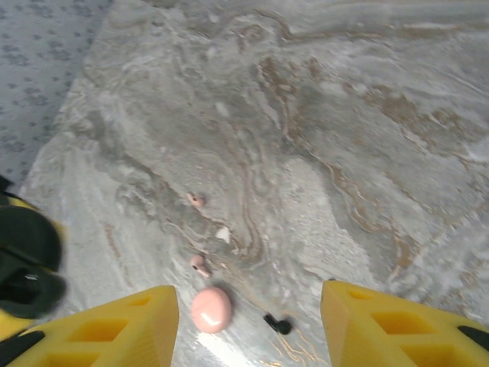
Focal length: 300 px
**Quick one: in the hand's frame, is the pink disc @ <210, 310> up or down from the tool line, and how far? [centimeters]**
20 cm down

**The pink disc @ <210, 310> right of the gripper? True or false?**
false

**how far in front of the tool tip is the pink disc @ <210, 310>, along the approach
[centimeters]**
16 cm

